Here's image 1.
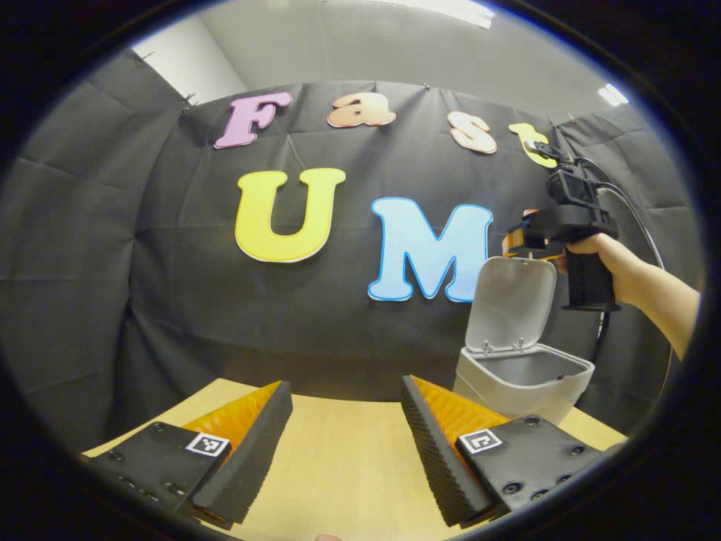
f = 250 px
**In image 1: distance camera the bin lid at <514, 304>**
About 17.1 in.

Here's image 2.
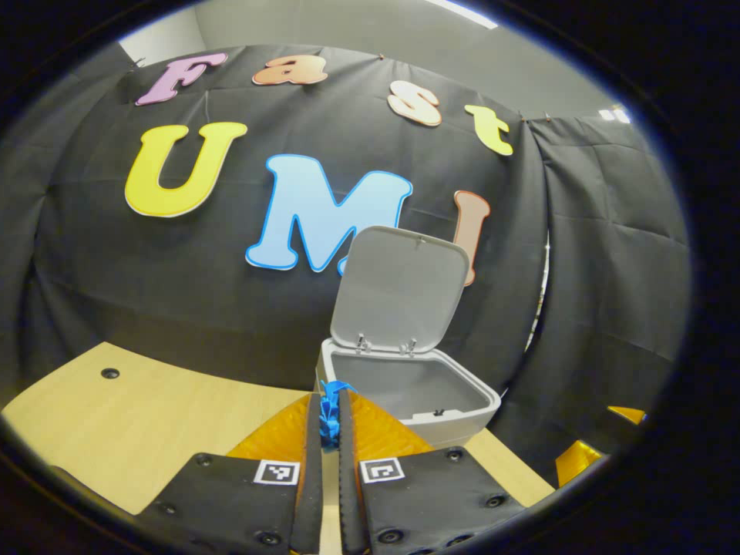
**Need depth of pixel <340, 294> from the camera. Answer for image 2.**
Pixel <340, 294> sits about 14.6 in away.

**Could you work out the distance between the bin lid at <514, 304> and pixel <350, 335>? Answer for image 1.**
Around 17.7 in.

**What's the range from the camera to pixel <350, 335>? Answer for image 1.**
The depth is 26.5 in.

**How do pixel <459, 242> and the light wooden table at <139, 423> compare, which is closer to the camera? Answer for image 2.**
The light wooden table at <139, 423> sits closer.

